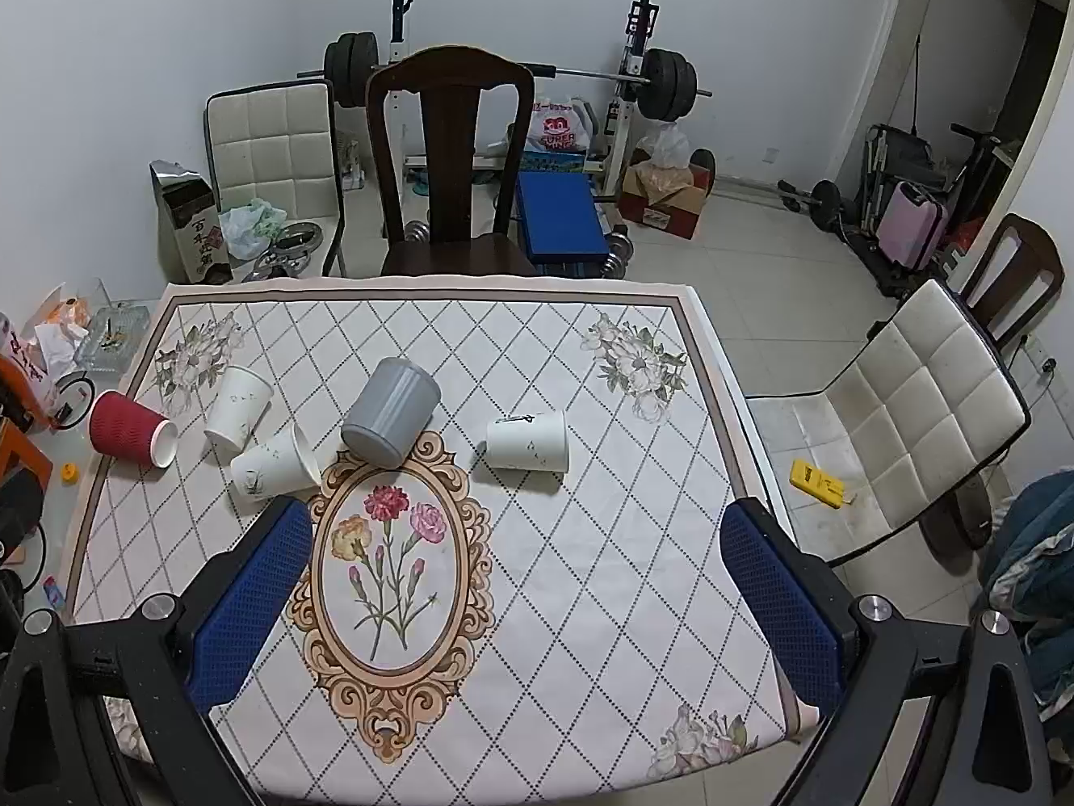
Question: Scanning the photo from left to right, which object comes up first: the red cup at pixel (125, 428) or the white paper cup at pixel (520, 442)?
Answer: The red cup

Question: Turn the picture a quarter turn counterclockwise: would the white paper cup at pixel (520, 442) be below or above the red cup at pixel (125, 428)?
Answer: Above

